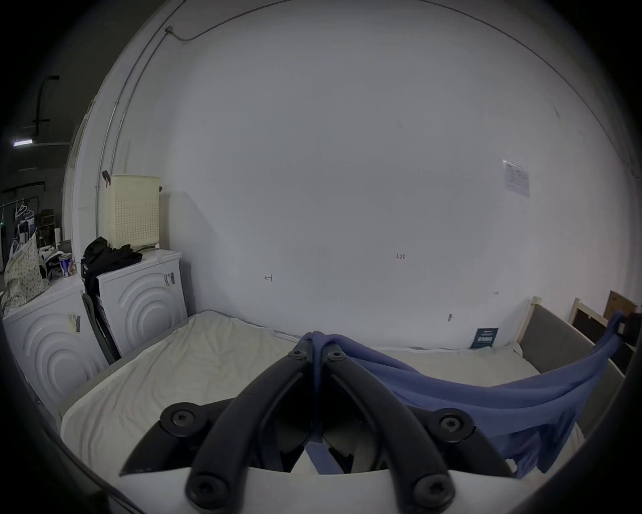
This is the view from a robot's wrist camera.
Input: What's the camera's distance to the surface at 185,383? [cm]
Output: I'd estimate 47.1 centimetres.
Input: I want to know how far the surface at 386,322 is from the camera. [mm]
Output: 885 millimetres, roughly.
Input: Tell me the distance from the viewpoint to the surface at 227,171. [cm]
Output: It's 91.3 centimetres away.
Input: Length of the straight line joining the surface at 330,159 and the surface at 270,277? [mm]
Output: About 663 millimetres apart.
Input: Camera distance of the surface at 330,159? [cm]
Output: It's roughly 79.6 centimetres from the lens.
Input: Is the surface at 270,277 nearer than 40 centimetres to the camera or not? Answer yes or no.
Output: no
